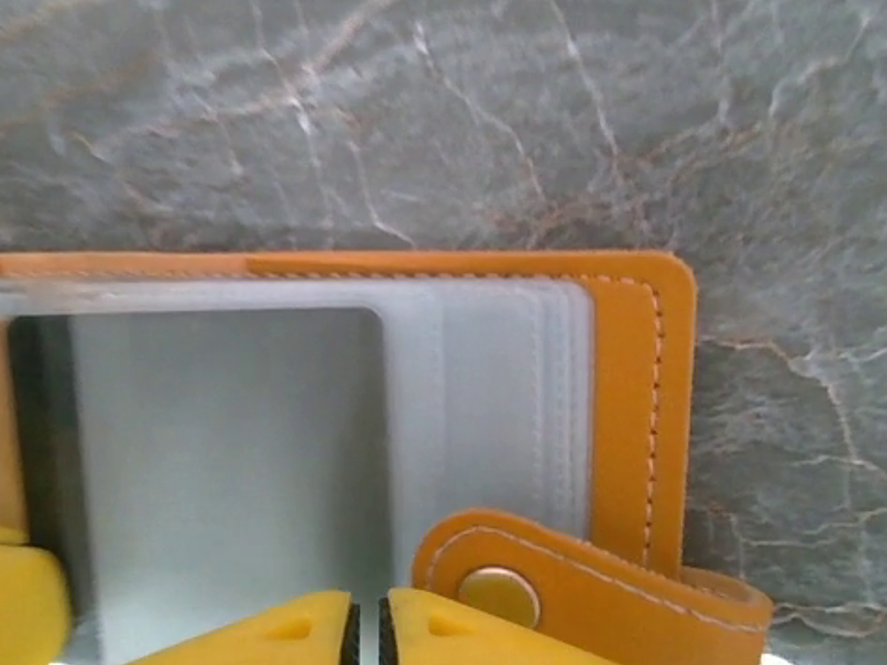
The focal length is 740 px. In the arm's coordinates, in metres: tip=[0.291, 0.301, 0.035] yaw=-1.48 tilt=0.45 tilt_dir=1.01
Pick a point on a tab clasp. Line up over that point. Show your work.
Tab clasp: pixel (595, 587)
Going straight down, the gripper lands at: (388, 595)
Error right in the picture ≈ 0.027 m
Error up in the picture ≈ 0.010 m
Picture right, in the arm's axes = (cos(yaw), sin(yaw)) = (cos(-1.48), sin(-1.48)) = (0.091, -0.996)
Picture up, in the arm's axes = (-sin(yaw), cos(yaw)) = (0.996, 0.091)
Move = error right * picture right + error up * picture up = 0.027 * (0.091, -0.996) + 0.010 * (0.996, 0.091) = (0.012, -0.026) m
Goal = tip + move = (0.291, 0.301) + (0.012, -0.026) = (0.303, 0.275) m
Distance to move = sqrt(0.012^2 + (-0.026)^2) = 0.029 m
Already lined up (within 0.02 m)? 0.029 >= 0.02, so no
